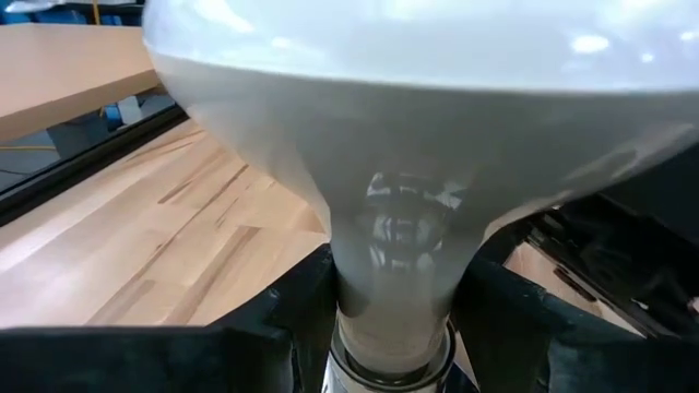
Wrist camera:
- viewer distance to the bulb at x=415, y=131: 50 millimeters.
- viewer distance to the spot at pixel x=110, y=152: 458 millimeters.
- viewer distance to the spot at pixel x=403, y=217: 63 millimeters.
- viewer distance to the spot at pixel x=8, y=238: 304 millimeters.
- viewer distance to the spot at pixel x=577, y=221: 136 millimeters.
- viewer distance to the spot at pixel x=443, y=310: 88 millimeters.
